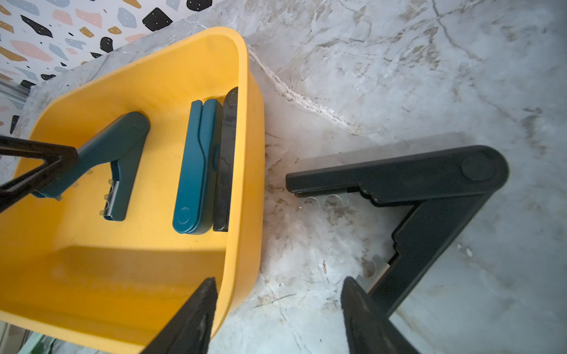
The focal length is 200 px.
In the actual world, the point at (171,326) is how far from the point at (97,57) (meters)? Somewhere around 0.618 m.
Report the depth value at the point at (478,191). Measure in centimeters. 12.0 cm from the camera.
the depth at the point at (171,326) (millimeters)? Depth: 66 mm.
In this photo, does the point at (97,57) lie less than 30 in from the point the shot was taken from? Yep.
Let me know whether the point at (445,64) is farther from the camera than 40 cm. Nope.
